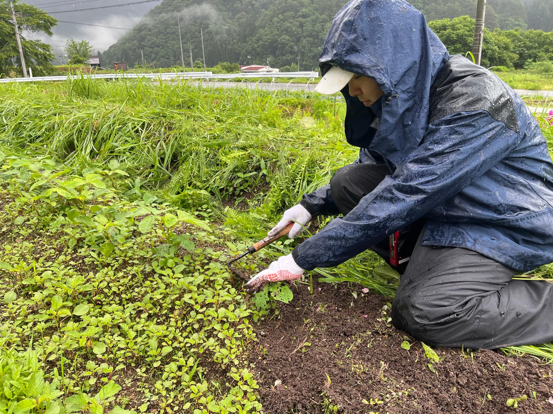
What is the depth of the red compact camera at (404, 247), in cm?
182.8
